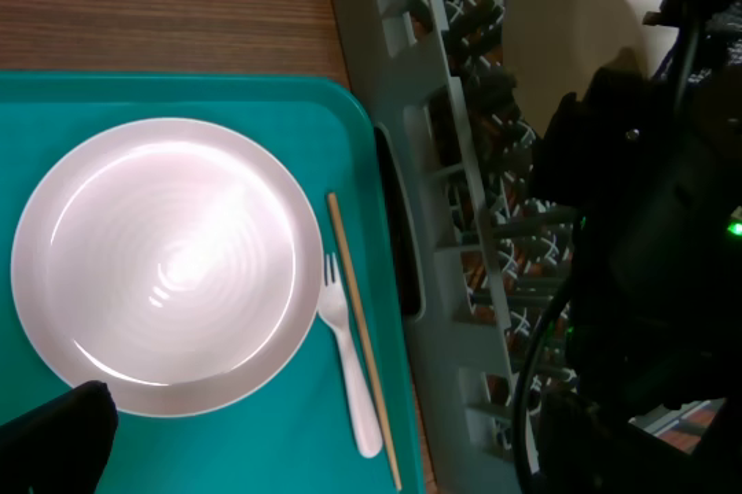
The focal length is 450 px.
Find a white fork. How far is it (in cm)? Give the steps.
Position in the image: (331, 301)
Endpoints: (324, 273), (371, 458)
Size in pixels = √((371 − 324)² + (458 − 273)²) = 191 px
Physical size ≈ 14.5 cm
Depth = focal length × physical size / size in pixels = 450 × 14.5 / 191 = 34.2 cm
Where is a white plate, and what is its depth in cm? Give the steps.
Position in the image: (169, 253)
Endpoints: (11, 266), (322, 266)
Size in pixels = 322 − 11 = 311 px
Physical size ≈ 18.5 cm
Depth = focal length × physical size / size in pixels = 450 × 18.5 / 311 = 26.8 cm
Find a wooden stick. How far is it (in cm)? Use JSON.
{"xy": [331, 196], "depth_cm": 33.8}
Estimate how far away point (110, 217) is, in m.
0.276
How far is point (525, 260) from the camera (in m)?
0.401
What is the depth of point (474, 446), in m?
0.316
